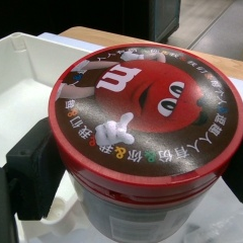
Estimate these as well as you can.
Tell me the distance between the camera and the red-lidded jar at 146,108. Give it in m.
~0.074 m
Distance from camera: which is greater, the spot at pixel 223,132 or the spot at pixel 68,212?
The spot at pixel 68,212
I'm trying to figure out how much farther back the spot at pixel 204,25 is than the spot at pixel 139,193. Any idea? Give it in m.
~2.006 m
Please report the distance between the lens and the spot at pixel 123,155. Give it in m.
~0.063 m
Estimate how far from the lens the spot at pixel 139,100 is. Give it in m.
~0.076 m
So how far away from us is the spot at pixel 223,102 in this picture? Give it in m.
~0.076 m
